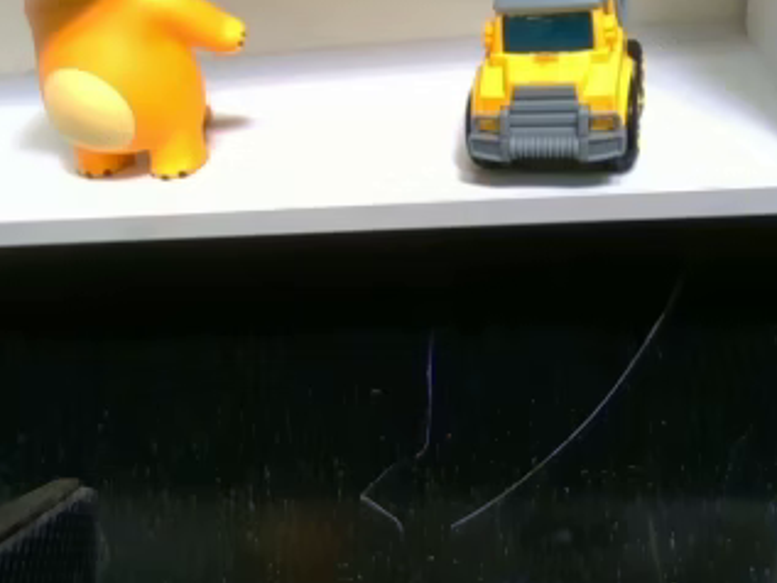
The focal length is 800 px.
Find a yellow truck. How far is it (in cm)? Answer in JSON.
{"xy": [555, 57], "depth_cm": 29.3}
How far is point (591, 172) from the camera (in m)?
0.306
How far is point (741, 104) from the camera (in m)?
0.348
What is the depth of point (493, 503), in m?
0.300
